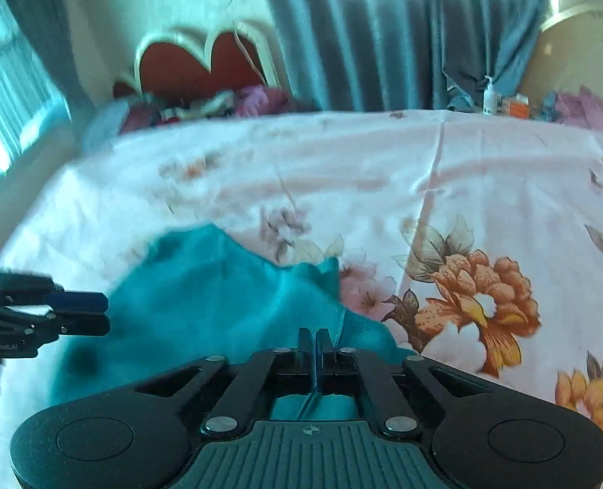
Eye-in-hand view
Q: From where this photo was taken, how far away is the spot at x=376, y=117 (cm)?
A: Around 40.5 cm.
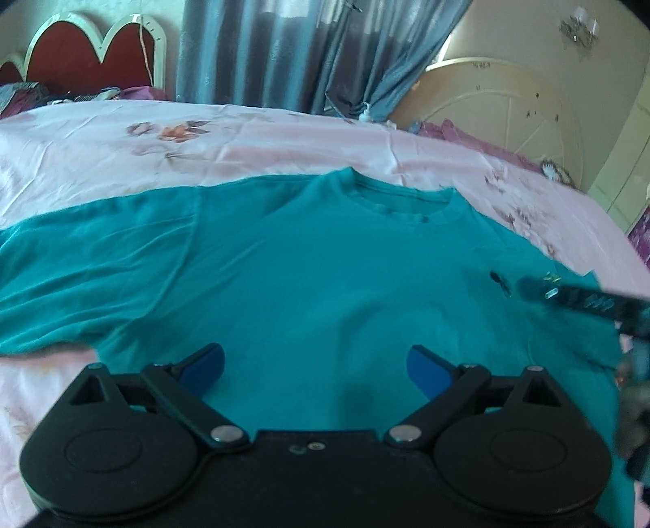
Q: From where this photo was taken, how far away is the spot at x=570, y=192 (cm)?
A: Around 64.6 cm.
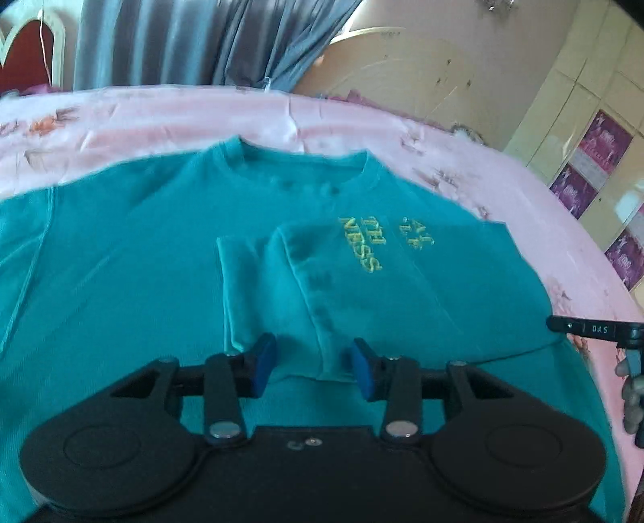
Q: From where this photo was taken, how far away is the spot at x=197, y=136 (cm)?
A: Around 27.8 cm.
